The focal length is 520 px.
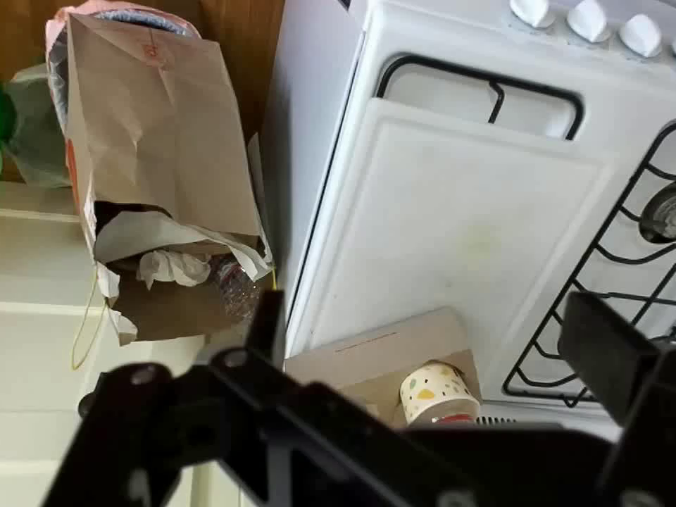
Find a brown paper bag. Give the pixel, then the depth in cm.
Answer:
(165, 127), 67.1 cm

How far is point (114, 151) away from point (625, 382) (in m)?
0.60

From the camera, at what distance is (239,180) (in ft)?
2.37

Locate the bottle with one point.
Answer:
(454, 419)

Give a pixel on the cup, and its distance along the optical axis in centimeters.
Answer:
(434, 388), 56.0 centimeters

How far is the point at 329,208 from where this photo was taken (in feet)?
1.74

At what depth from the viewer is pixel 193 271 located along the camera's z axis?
80.5 cm

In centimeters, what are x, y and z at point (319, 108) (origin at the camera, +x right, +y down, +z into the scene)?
(-2.1, -16.2, 57.7)

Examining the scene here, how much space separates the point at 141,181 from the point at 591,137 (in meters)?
0.50

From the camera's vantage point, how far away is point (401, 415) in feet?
2.04

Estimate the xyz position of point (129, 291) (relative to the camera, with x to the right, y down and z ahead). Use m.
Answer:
(-0.298, 0.055, 0.728)

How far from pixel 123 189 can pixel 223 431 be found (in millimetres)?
536

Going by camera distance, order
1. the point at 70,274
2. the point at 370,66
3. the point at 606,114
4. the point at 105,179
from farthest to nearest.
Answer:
the point at 70,274 > the point at 105,179 > the point at 606,114 > the point at 370,66

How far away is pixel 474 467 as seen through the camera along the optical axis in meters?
0.09

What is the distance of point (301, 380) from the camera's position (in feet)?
1.99

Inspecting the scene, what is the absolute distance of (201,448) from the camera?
0.11m

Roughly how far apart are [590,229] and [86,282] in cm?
103.2

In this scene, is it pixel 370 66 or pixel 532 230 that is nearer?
pixel 370 66

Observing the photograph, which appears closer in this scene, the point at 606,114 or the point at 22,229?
the point at 606,114

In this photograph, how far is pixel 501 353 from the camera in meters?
0.71
